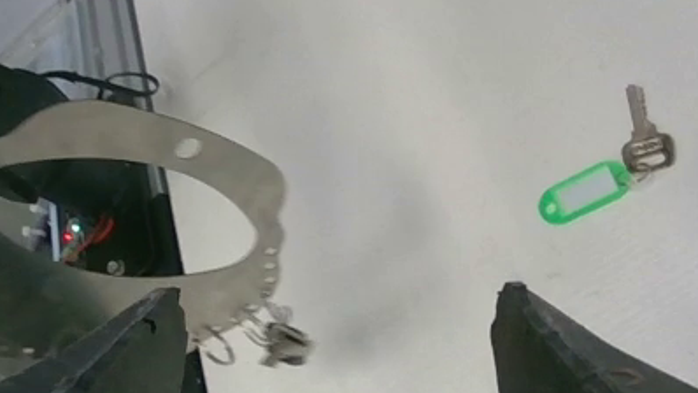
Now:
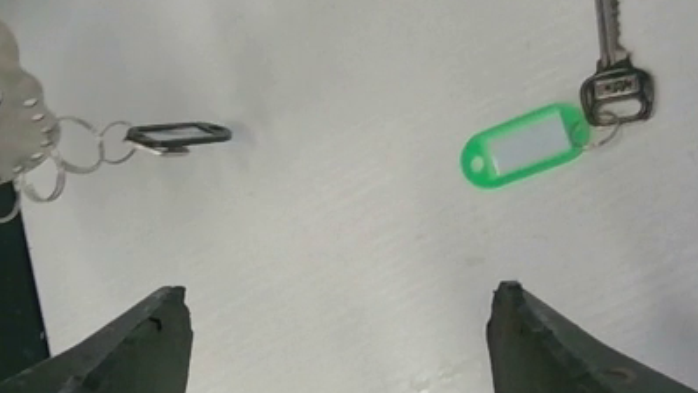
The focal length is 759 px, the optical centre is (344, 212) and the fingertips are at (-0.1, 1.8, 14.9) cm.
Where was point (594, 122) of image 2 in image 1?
[633, 170]
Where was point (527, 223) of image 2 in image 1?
[589, 245]
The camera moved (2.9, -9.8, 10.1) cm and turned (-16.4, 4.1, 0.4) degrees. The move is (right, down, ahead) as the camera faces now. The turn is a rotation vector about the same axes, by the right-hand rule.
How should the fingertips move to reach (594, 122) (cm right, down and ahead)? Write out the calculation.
In image 1: (633, 170)
Lens distortion: small
With the camera's turn undone = (633, 170) rotated by (16.4, -4.1, -0.4) degrees = (586, -56)
Shift in y = -56 - 122 = -178 px
Pixels from centre = -56 - 212 = -268 px
Depth = (focal length · move down - pixels from centre · move ahead) / shift = (759 · (-9.8) - (-268) · 10.1) / (-178) = (-7438.2 - (-2706.8)) / (-178) = -4731.4 / (-178) = 26.6 cm
Right of the camera = (x - centre x) · depth / focal length = (594 - 344) · 26.6 / 759 = 8.8 cm
Down from the camera = (y - centre y) · depth / focal length = (122 - 212) · 26.6 / 759 = -3.2 cm
Offset = (right, down, depth) - fingertips = (8.8, -3.2, 26.6) - (-0.1, 1.8, 14.9) = (8.9, -5.0, 11.7) cm
Would closing now pinch that exact spot? no
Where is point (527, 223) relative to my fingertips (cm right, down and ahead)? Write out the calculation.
In image 1: (589, 245)
Lens distortion: small
With the camera's turn undone = (589, 245) rotated by (16.4, -4.1, -0.4) degrees = (536, 24)
Shift in y = 24 - 223 = -199 px
Pixels from centre = 24 - 212 = -188 px
Depth = (focal length · move down - pixels from centre · move ahead) / shift = (759 · (-9.8) - (-188) · 10.1) / (-199) = (-7438.2 - (-1898.8)) / (-199) = -5539.4 / (-199) = 27.8 cm
Right of the camera = (x - centre x) · depth / focal length = (527 - 344) · 27.8 / 759 = 6.7 cm
Down from the camera = (y - centre y) · depth / focal length = (223 - 212) · 27.8 / 759 = 0.4 cm
Offset = (right, down, depth) - fingertips = (6.7, 0.4, 27.8) - (-0.1, 1.8, 14.9) = (6.8, -1.4, 12.9) cm
Would closing now pinch that exact spot? no
